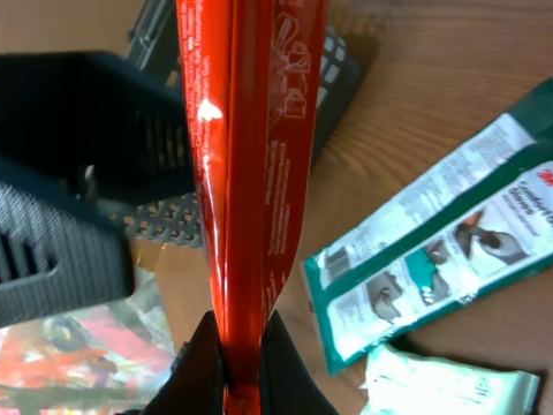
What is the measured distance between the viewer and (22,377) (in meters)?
0.924

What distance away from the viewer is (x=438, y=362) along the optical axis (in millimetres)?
297

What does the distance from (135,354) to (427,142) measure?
0.993m

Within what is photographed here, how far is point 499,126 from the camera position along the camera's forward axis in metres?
0.339

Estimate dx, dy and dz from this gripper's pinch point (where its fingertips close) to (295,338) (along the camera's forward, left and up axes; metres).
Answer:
(0.364, -0.032, -0.124)

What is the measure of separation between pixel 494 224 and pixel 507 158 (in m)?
0.056

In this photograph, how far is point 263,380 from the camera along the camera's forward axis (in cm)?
6.9

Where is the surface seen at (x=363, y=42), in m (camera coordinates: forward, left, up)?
(0.555, -0.125, 0.240)

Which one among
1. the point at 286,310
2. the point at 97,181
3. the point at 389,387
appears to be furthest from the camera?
the point at 286,310

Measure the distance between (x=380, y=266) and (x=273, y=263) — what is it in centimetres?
31.5

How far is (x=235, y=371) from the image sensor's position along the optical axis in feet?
0.251

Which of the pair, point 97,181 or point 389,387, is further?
point 389,387

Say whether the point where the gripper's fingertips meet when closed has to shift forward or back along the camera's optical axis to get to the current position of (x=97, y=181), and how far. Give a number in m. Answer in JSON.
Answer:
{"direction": "forward", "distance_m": 0.049}

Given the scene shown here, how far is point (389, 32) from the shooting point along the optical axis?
1.679 feet

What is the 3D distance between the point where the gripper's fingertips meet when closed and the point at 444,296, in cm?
26.4

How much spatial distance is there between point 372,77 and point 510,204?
10.87 inches

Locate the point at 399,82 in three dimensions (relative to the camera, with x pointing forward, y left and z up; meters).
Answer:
(0.467, -0.147, 0.151)

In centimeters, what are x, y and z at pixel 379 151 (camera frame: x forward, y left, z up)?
(45.3, -12.0, 6.6)

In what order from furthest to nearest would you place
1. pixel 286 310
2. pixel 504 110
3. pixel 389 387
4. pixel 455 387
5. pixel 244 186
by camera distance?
pixel 286 310, pixel 504 110, pixel 389 387, pixel 455 387, pixel 244 186

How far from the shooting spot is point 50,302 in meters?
0.064

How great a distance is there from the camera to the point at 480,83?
377 mm

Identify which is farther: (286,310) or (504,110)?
(286,310)

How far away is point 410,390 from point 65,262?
0.311 metres

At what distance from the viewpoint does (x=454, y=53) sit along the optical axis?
1.365 feet

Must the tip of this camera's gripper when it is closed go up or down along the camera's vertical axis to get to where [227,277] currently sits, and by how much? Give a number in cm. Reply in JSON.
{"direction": "up", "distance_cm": 2.1}

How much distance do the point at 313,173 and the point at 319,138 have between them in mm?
49

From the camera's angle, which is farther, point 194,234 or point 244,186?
point 194,234
